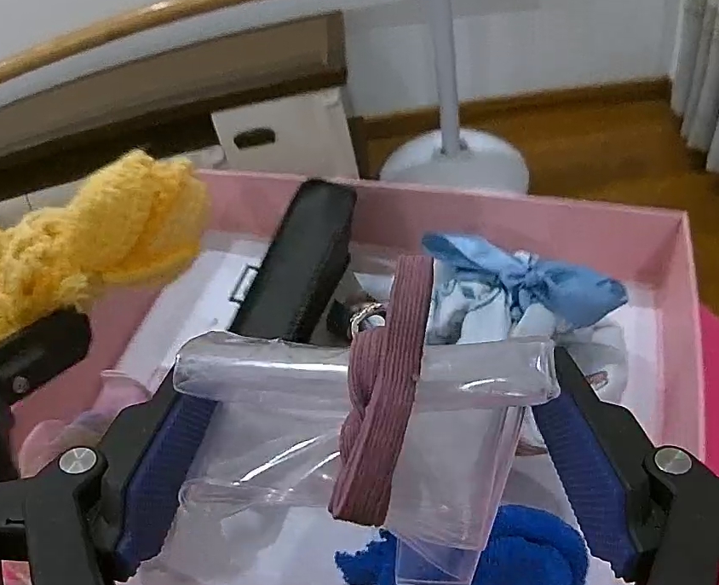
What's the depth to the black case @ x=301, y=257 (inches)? 8.9
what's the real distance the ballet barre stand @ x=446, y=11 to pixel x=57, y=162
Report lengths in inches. 40.4
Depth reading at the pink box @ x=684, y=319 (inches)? 7.7
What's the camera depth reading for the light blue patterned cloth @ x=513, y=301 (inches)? 7.0
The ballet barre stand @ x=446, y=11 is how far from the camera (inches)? 37.9
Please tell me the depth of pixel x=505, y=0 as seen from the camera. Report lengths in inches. 47.3
